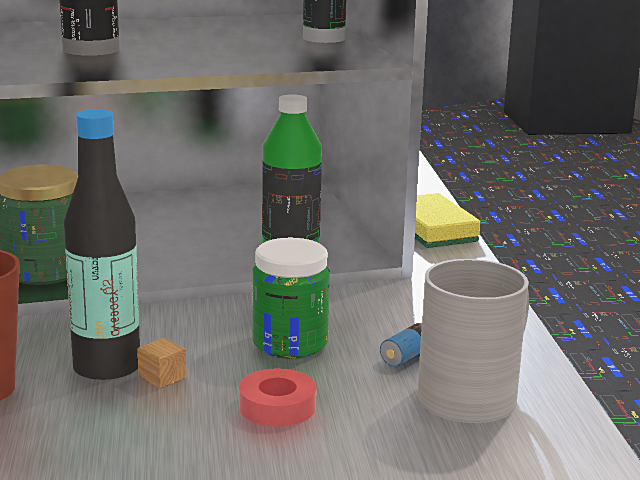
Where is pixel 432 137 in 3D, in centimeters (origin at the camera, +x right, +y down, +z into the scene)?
(41.5, -37.8, 420.6)

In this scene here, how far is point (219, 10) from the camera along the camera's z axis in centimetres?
138.1

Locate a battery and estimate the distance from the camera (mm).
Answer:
(402, 346), 1022 mm

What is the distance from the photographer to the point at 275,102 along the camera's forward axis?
1443 millimetres

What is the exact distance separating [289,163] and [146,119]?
281 millimetres

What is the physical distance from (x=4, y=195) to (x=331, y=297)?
343mm

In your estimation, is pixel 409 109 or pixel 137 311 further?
pixel 409 109

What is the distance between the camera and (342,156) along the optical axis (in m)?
1.389

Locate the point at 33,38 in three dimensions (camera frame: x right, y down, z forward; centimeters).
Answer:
(-31.0, -21.8, 123.2)

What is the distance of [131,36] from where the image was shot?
4.117 ft

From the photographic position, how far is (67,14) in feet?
3.770

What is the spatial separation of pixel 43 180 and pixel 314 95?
434mm

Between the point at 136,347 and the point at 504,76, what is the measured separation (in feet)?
12.902

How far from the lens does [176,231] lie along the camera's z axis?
1.305 meters

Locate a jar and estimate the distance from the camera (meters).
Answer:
(290, 298), 1.013 meters

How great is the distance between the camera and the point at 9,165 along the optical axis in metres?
1.374

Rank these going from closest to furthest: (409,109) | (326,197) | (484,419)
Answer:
(484,419) → (409,109) → (326,197)

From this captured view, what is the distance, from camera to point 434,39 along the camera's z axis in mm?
4510
